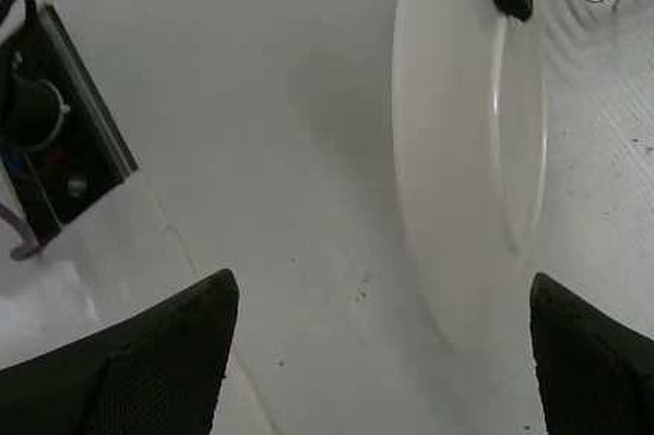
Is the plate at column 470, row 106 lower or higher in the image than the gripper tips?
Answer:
higher
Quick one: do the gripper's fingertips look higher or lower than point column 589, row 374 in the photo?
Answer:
higher
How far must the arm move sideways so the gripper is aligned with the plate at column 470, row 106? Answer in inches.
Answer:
right: 1 in
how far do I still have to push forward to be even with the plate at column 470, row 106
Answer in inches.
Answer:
2 in
